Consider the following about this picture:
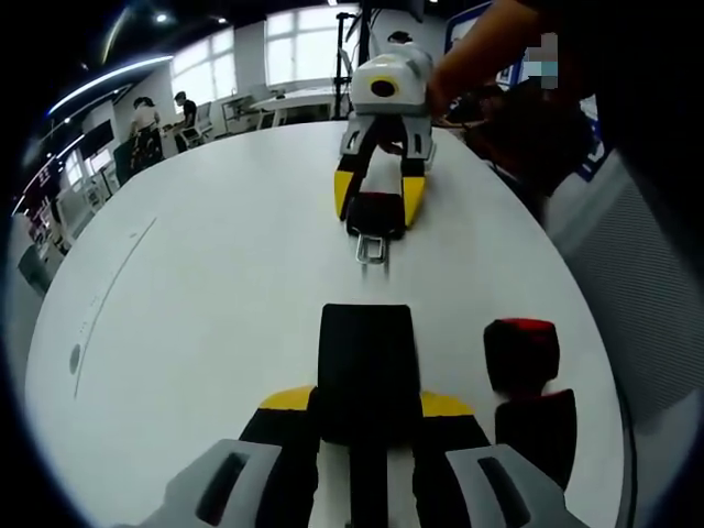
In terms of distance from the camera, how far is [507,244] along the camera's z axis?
0.213 meters

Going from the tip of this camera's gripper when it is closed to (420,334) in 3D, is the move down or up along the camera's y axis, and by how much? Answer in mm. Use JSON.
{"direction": "up", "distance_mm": 22}

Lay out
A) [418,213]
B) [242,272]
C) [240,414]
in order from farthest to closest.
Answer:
1. [418,213]
2. [242,272]
3. [240,414]

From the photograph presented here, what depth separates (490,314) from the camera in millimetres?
160

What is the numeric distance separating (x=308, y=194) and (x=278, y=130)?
41.5cm

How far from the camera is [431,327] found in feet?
0.503

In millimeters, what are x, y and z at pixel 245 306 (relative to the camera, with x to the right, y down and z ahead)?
(-88, 20, 158)

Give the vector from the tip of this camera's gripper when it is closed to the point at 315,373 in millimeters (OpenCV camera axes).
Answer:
(-33, -2, 15)

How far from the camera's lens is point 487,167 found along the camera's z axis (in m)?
0.358

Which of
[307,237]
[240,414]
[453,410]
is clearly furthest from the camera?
[307,237]

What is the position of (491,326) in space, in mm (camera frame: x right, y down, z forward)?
(84, 30, 135)

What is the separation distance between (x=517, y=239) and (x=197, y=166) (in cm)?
59.1

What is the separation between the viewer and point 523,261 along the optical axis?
19.9 cm

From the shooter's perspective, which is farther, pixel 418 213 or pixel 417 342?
pixel 418 213

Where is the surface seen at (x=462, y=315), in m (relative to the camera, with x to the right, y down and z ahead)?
(0.073, 0.026, 0.160)

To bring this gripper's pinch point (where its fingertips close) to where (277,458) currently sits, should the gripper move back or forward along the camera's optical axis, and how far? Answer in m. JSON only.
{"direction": "back", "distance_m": 0.064}

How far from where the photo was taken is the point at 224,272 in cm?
17.8

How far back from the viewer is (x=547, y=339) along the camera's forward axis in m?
0.112

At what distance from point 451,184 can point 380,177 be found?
0.100 m

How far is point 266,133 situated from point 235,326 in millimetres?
562

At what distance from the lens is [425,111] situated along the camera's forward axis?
0.645 ft

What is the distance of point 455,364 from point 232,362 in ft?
0.482

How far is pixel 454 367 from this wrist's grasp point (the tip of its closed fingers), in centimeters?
5.9

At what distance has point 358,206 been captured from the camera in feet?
0.658

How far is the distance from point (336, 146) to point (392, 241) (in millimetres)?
278

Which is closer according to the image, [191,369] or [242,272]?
[191,369]

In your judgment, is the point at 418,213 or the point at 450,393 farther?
the point at 418,213
